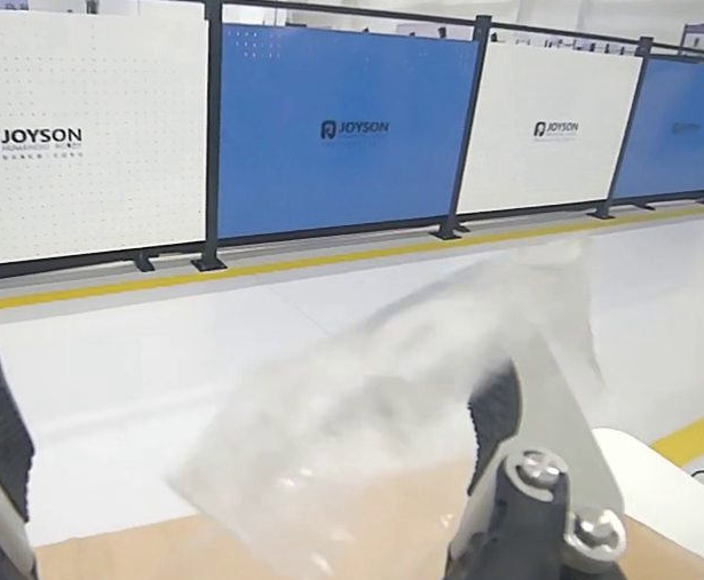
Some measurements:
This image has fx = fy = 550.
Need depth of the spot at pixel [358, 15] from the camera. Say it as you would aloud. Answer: two hundred fifty centimetres
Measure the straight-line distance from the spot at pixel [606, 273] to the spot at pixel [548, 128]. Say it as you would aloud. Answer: ninety-three centimetres
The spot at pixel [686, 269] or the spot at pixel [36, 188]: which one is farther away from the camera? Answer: the spot at pixel [686, 269]
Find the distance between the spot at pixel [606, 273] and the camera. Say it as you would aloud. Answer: three hundred one centimetres
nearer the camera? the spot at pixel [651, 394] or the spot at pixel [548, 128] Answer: the spot at pixel [651, 394]
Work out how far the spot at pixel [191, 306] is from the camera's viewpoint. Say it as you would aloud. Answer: two hundred nine centimetres
